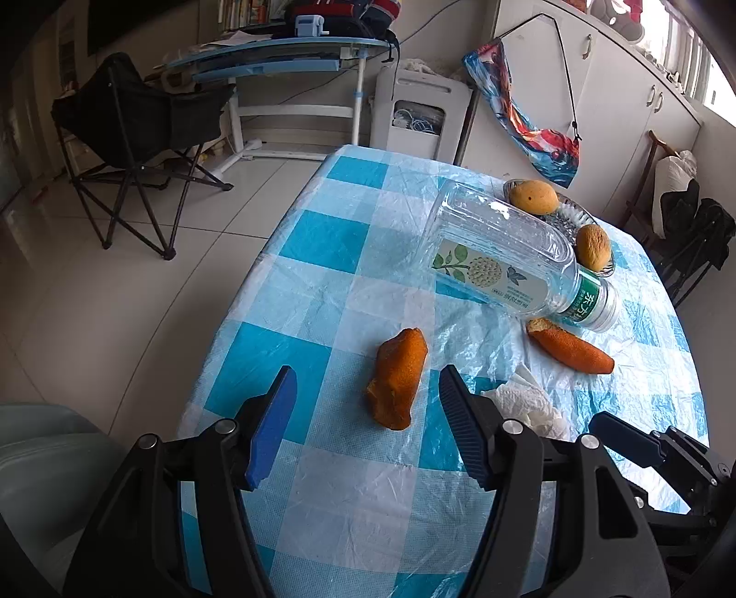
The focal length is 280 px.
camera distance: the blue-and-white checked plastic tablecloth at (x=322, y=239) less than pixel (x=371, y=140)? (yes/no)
yes
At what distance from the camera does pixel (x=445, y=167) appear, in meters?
Approximately 0.297 meters.
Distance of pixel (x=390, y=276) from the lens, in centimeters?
Roughly 18.7 centimeters.
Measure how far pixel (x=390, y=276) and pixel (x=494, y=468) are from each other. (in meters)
Approximately 0.141 meters.
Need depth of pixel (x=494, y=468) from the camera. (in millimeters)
61 millimeters, roughly.
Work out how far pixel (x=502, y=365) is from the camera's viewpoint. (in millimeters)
Close to 153 millimeters.
